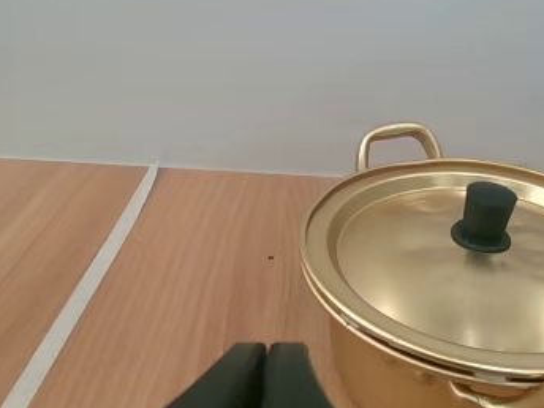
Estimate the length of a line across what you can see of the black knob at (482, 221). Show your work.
Real size ≈ 3.0 cm
Edges: (479, 250), (488, 182)
Apparent size = √((488 - 479)² + (250 - 182)²) = 69 px
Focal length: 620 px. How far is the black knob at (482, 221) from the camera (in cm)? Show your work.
Distance = focal length · real size / apparent size = 620 · 3.0 / 69 = 27.0 cm
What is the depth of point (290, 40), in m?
0.439
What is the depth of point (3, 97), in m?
0.468
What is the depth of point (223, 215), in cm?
43.7
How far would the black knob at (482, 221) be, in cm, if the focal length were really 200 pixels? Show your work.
Distance = focal length · real size / apparent size = 200 · 3.0 / 69 = 8.7 cm
